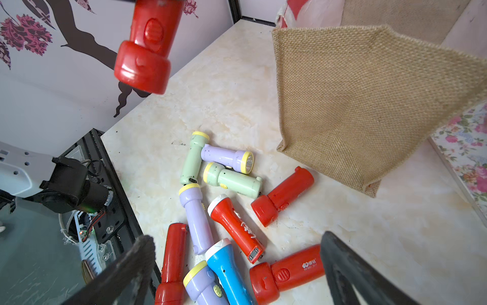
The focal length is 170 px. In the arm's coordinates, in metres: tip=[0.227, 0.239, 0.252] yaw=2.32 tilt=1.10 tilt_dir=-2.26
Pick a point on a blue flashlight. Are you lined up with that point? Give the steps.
Blue flashlight: at (219, 255)
Spot straight below the gripper: (271, 265)
Offset right in the picture ≈ -0.082 m
Offset up in the picture ≈ 0.012 m
Picture right, in the arm's axes = (cos(yaw), sin(yaw)) = (cos(2.32), sin(2.32)) = (-0.681, 0.732)
Picture up, in the arm's axes = (-sin(yaw), cos(yaw)) = (-0.732, -0.681)
Move = offset right × picture right + offset up × picture up = -0.082 × (-0.681, 0.732) + 0.012 × (-0.732, -0.681) = (0.047, -0.068) m
Target = tip + move = (0.227, 0.239) + (0.047, -0.068) = (0.274, 0.171) m
Length of the move = √(0.047² + (-0.068)²) = 0.083 m
Lined up (within 0.02 m)? 0.083 ≥ 0.02, so no
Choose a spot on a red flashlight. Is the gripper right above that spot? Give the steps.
Red flashlight: at (267, 204)
Spot straight below the gripper: (271, 265)
Offset right in the picture ≈ 0.003 m
Offset up in the picture ≈ 0.082 m
Picture right, in the arm's axes = (cos(yaw), sin(yaw)) = (cos(2.32), sin(2.32)) = (-0.681, 0.732)
Picture up, in the arm's axes = (-sin(yaw), cos(yaw)) = (-0.732, -0.681)
Move = offset right × picture right + offset up × picture up = 0.003 × (-0.681, 0.732) + 0.082 × (-0.732, -0.681) = (-0.062, -0.054) m
Target = tip + move = (0.227, 0.239) + (-0.062, -0.054) = (0.165, 0.185) m
Length of the move = √((-0.062)² + (-0.054)²) = 0.082 m
Lined up (within 0.02 m)? 0.082 ≥ 0.02, so no
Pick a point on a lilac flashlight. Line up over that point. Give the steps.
Lilac flashlight: at (239, 160)
Spot straight below the gripper: (271, 265)
Offset right in the picture ≈ -0.048 m
Offset up in the picture ≈ 0.169 m
Picture right, in the arm's axes = (cos(yaw), sin(yaw)) = (cos(2.32), sin(2.32)) = (-0.681, 0.732)
Picture up, in the arm's axes = (-sin(yaw), cos(yaw)) = (-0.732, -0.681)
Move = offset right × picture right + offset up × picture up = -0.048 × (-0.681, 0.732) + 0.169 × (-0.732, -0.681) = (-0.091, -0.150) m
Target = tip + move = (0.227, 0.239) + (-0.091, -0.150) = (0.136, 0.089) m
Length of the move = √((-0.091)² + (-0.150)²) = 0.175 m
Lined up already (within 0.02 m)? 0.175 ≥ 0.02, so no
